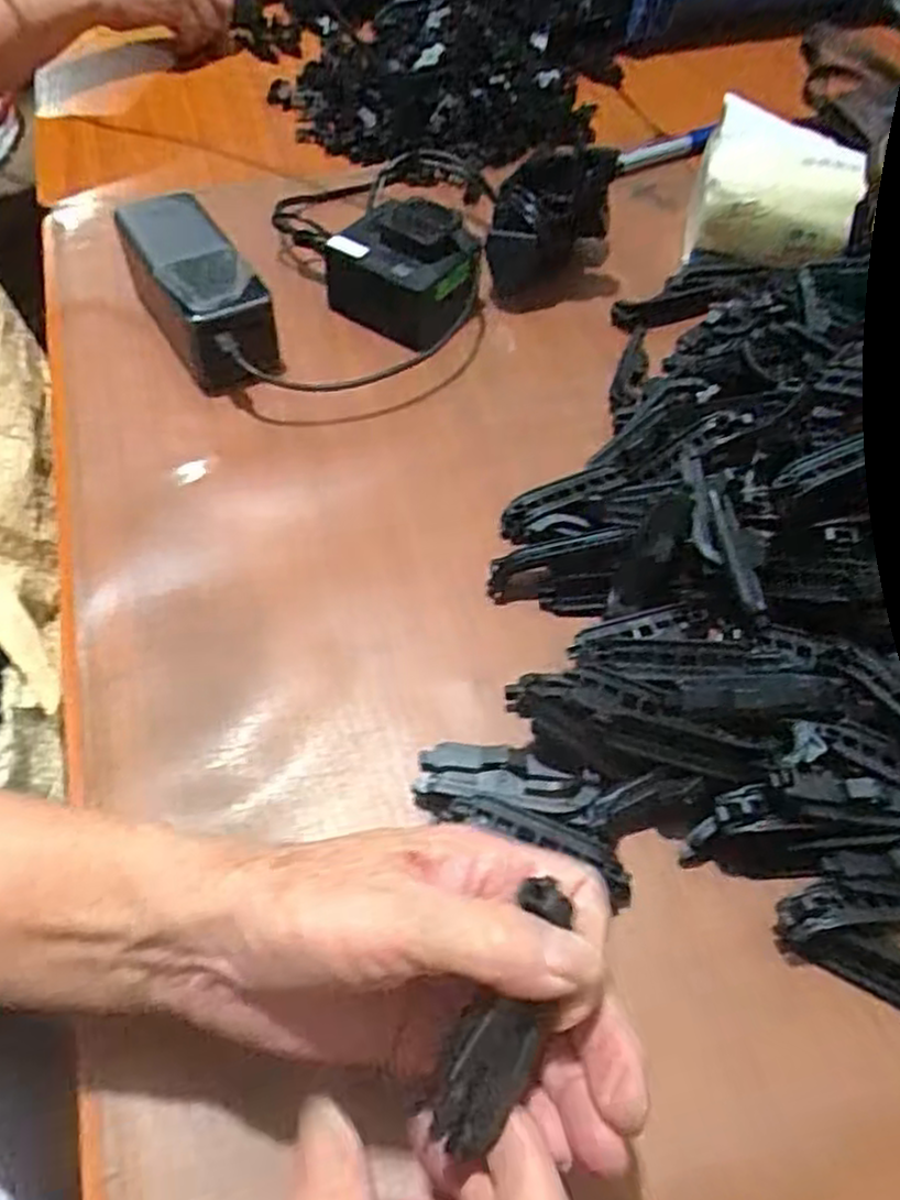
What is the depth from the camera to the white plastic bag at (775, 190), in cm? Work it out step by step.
Edges: (692, 189), (866, 188)
Actual span across the line of sight: about 11.9 cm
Span in pixels = sqrt((866 - 692)^2 + (189 - 188)^2) = 174 px
Focal length: about 820 px
Depth = focal length * actual span / span in pixels = 820 * 11.9 / 174 = 56.1 cm
